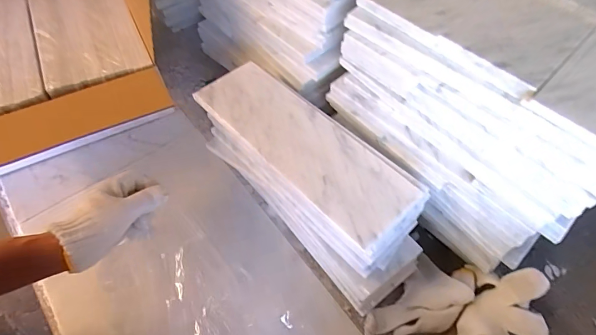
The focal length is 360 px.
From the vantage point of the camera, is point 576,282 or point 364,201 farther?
point 576,282

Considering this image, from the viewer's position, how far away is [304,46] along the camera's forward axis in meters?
0.517

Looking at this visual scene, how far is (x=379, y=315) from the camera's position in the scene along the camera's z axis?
0.470 metres

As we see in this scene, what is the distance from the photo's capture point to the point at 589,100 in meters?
0.315

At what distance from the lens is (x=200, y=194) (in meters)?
0.566

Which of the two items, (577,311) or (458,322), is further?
(577,311)

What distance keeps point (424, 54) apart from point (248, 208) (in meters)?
0.327

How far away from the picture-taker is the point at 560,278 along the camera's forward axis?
1.684ft

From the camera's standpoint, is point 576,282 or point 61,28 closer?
point 576,282

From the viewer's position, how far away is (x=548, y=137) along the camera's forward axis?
0.334 meters

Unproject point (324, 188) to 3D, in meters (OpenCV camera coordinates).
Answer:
(0.029, 0.024, 0.405)

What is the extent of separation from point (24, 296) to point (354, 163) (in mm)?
1391

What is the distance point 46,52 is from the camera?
587 millimetres

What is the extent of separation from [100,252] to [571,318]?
1.962ft

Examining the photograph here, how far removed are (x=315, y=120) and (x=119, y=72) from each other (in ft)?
1.069

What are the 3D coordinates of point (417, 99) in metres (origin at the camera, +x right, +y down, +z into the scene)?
(0.136, -0.078, 0.413)

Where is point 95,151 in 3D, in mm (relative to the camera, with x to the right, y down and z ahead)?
(-341, -27, 610)

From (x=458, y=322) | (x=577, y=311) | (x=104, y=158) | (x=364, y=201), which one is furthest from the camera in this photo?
(x=104, y=158)

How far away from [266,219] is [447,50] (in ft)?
1.094

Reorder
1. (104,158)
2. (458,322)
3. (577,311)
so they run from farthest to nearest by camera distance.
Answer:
(104,158), (577,311), (458,322)

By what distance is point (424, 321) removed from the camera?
1.460 feet

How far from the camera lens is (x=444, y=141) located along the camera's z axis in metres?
0.422

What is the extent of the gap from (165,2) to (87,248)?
567mm
